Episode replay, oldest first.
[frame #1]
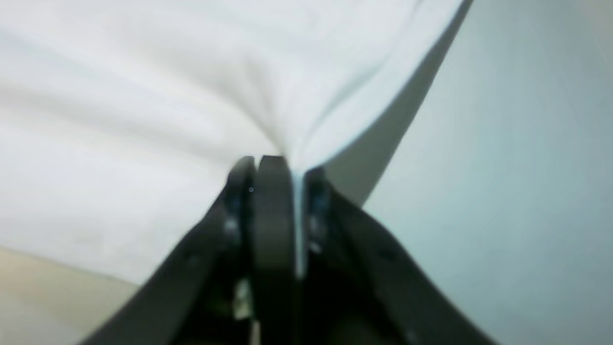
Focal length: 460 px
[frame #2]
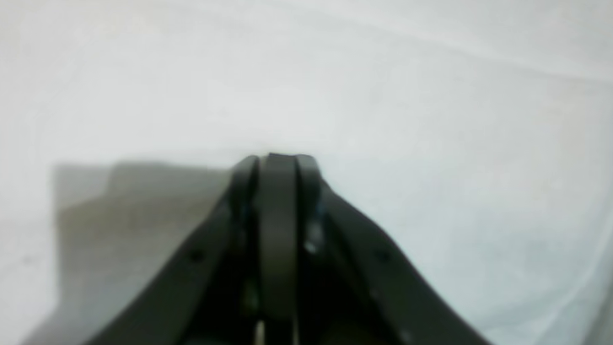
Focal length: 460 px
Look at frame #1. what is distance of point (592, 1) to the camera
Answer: 158 mm.
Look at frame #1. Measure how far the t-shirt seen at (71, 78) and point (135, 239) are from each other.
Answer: 63 mm.
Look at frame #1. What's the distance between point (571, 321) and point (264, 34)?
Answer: 143 mm.
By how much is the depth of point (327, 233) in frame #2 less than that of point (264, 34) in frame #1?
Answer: 71 mm.
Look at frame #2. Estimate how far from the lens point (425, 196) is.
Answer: 139 mm.
